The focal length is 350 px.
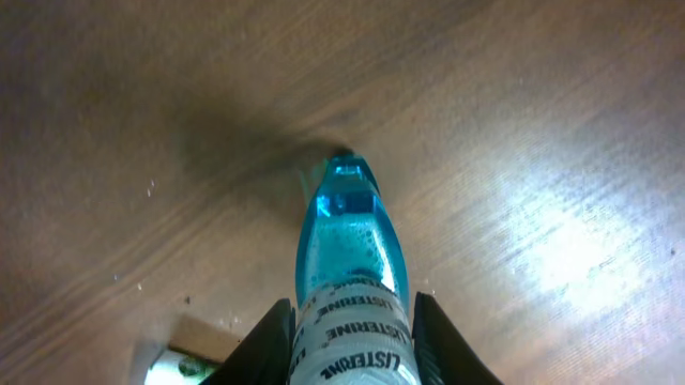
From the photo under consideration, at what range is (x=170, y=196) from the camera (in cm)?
24.2

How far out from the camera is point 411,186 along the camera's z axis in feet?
0.790

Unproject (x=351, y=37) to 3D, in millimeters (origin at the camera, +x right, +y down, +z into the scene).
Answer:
(8, -98, 220)

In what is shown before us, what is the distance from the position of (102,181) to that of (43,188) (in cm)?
4.3

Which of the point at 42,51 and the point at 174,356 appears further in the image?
the point at 174,356

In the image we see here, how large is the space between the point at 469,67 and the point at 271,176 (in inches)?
5.88

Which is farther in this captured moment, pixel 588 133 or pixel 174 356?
pixel 174 356

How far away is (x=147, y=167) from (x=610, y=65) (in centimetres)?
31.6

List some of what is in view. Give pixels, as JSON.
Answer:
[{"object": "blue mouthwash bottle", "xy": [350, 246]}]

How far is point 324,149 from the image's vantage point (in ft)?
0.772

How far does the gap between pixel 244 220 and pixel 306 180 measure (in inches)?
2.10

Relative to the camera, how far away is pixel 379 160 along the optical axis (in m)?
0.236

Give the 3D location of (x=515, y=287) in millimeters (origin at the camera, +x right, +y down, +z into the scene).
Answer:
(131, 71, 257)

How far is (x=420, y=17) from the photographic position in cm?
21.7

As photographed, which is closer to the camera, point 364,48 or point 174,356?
point 364,48

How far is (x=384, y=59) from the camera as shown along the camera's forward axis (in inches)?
8.77

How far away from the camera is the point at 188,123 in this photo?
232 millimetres

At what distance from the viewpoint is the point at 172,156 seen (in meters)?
0.236
